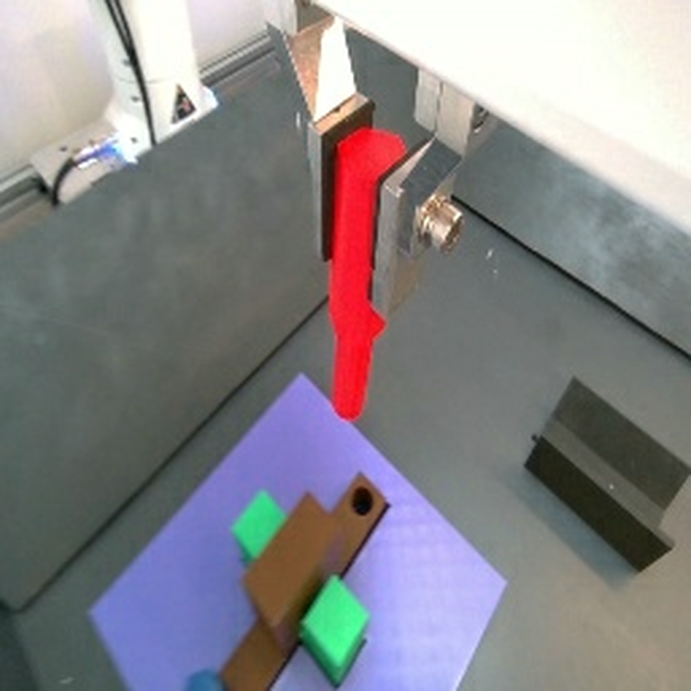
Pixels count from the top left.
Question: I'd like the distance from the camera to the spot at pixel (268, 211). Give it in cm.
Answer: Close to 49.6 cm.

Question: Camera-to-spot at pixel (425, 114) range, in cm?
Answer: Depth: 11.2 cm.

Question: From the camera's point of view, is the spot at pixel (632, 381) more than 62 cm away? Return a boolean.
Answer: false

Question: How far is the spot at pixel (22, 341) to the spot at pixel (268, 211), in cm?
Answer: Roughly 26.1 cm.

Question: From this vantage point, how far off is the spot at pixel (130, 406), in cm?
Answer: Estimated at 41.7 cm.

Question: Depth reading at the spot at pixel (22, 341), in cm?
Answer: Estimated at 37.0 cm.

